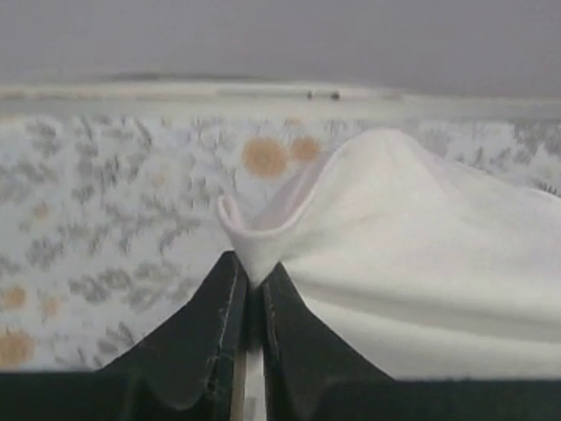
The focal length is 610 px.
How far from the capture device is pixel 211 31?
49.6 cm

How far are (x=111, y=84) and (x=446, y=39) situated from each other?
30.1 cm

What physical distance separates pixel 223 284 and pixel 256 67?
45.4 centimetres

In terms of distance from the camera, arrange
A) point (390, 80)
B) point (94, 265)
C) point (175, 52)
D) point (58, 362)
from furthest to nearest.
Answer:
point (390, 80), point (175, 52), point (94, 265), point (58, 362)

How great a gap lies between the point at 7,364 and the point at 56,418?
443 millimetres

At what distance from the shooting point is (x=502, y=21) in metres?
0.533

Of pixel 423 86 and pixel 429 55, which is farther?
pixel 423 86

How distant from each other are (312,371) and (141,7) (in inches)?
16.85

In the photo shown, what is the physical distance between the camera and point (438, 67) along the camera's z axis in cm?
59.1

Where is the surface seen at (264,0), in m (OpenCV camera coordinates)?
(-0.013, -0.162, 0.469)

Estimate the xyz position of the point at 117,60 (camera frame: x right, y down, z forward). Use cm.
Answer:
(-13.9, -12.8, 51.3)

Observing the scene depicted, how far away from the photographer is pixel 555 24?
54.9cm

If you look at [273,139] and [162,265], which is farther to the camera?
[273,139]

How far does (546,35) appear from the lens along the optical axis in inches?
22.18

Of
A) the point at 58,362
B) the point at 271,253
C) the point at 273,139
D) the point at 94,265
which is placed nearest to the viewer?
the point at 271,253

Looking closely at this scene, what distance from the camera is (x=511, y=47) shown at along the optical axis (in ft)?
1.887

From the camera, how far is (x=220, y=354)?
8.4cm

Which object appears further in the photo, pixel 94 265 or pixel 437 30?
pixel 437 30

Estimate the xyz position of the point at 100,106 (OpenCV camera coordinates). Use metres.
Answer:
(-0.154, -0.089, 0.517)

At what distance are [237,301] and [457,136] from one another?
53.5 centimetres

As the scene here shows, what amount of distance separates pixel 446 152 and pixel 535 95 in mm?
148

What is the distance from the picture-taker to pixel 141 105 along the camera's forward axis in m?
0.528

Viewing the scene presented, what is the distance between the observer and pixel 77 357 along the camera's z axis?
1.444 feet
